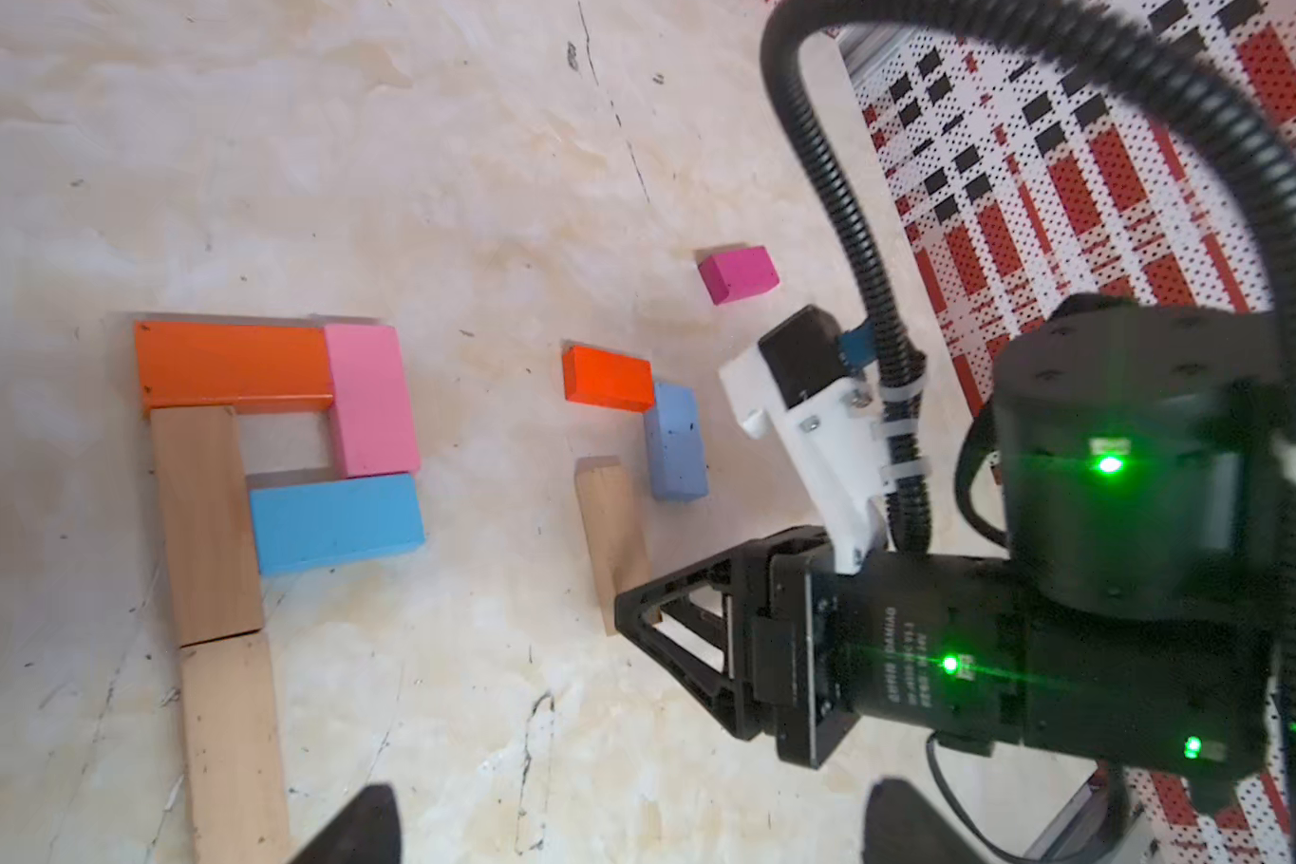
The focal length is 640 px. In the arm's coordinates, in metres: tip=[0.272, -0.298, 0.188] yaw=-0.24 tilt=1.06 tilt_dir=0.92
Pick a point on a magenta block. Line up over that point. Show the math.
Magenta block: at (371, 408)
Going straight down, the gripper lands at: (343, 803)
Offset right in the picture ~ -0.019 m, ignoring height (the point only appears right of the landing spot because of the viewpoint)
Offset up in the picture ~ 0.132 m
Picture right, in the arm's axes = (cos(yaw), sin(yaw)) = (cos(-0.24), sin(-0.24)) = (0.971, -0.238)
Picture up, in the arm's axes = (-sin(yaw), cos(yaw)) = (0.238, 0.971)
Move = offset right * picture right + offset up * picture up = -0.019 * (0.971, -0.238) + 0.132 * (0.238, 0.971) = (0.013, 0.133) m
New position = tip + move = (0.272, -0.298) + (0.013, 0.133) = (0.285, -0.165) m
Length of the move = sqrt(0.013**2 + 0.133**2) = 0.134 m
Lined up before the move (within 0.02 m)? 0.134 >= 0.02, so no
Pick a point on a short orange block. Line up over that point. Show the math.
Short orange block: at (606, 381)
Going straight down, the gripper lands at: (343, 803)
Offset right in the picture ~ 0.091 m
Offset up in the picture ~ 0.184 m
Picture right, in the arm's axes = (cos(yaw), sin(yaw)) = (cos(-0.24), sin(-0.24)) = (0.971, -0.238)
Picture up, in the arm's axes = (-sin(yaw), cos(yaw)) = (0.238, 0.971)
Move = offset right * picture right + offset up * picture up = 0.091 * (0.971, -0.238) + 0.184 * (0.238, 0.971) = (0.132, 0.157) m
New position = tip + move = (0.272, -0.298) + (0.132, 0.157) = (0.404, -0.141) m
Length of the move = sqrt(0.132**2 + 0.157**2) = 0.205 m
Lined up before the move (within 0.02 m)? 0.205 >= 0.02, so no
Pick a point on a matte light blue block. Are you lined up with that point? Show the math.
Matte light blue block: at (352, 519)
Going straight down, the gripper lands at: (343, 803)
Offset right in the picture ~ -0.018 m
Offset up in the picture ~ 0.089 m
Picture right, in the arm's axes = (cos(yaw), sin(yaw)) = (cos(-0.24), sin(-0.24)) = (0.971, -0.238)
Picture up, in the arm's axes = (-sin(yaw), cos(yaw)) = (0.238, 0.971)
Move = offset right * picture right + offset up * picture up = -0.018 * (0.971, -0.238) + 0.089 * (0.238, 0.971) = (0.004, 0.091) m
New position = tip + move = (0.272, -0.298) + (0.004, 0.091) = (0.276, -0.207) m
Length of the move = sqrt(0.004**2 + 0.091**2) = 0.091 m
Lined up (within 0.02 m)? 0.091 >= 0.02, so no
